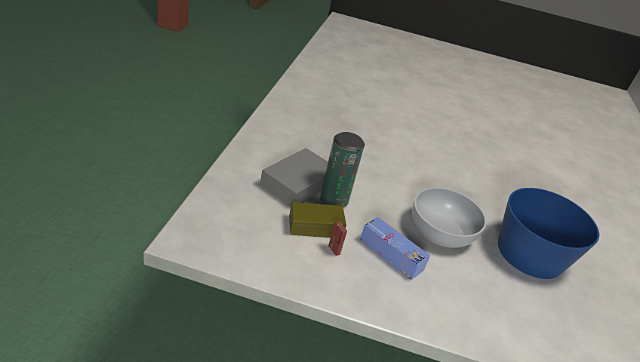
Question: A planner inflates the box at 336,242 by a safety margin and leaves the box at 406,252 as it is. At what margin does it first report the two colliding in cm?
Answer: 5.1 centimetres

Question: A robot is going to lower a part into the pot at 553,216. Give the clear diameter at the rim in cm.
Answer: 14.6 centimetres

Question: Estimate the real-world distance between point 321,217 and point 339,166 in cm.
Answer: 9.0 centimetres

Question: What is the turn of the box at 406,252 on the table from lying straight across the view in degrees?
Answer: 45°

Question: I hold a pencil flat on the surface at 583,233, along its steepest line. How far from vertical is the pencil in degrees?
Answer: 10°

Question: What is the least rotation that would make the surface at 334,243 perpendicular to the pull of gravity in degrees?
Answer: 90°

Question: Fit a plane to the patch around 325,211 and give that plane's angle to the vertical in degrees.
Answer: 90°

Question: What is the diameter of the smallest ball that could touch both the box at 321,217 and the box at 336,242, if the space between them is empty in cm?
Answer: 1.6 centimetres

